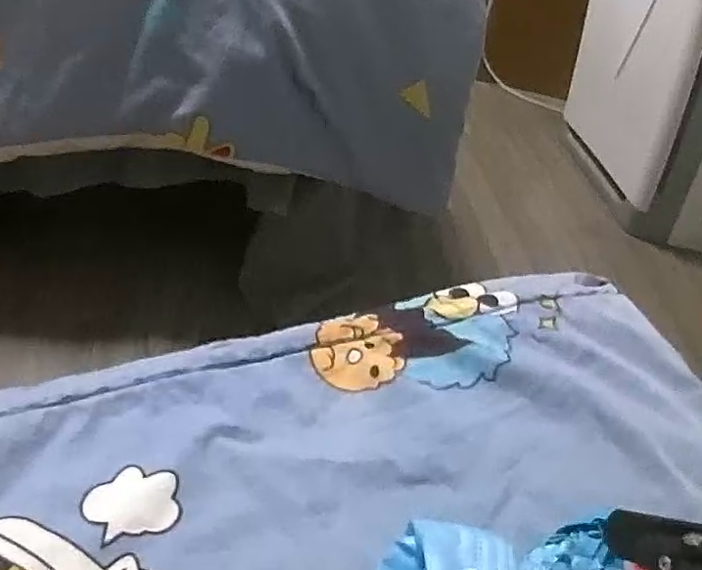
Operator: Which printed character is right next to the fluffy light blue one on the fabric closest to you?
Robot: an orange-tan cartoon face
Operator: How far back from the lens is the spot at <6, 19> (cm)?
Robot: 46.9
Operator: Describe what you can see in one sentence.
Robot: Two pieces of blue fabric with cartoon prints are spread out or hanging above a wood-look floor, with a white boxy object at the upper right and some bright blue items at the bottom edge.
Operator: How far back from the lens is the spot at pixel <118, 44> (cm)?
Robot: 49.6
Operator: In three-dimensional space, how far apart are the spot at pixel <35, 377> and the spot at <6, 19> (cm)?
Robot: 37.8
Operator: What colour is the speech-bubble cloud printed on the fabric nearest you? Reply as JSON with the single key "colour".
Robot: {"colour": "white"}
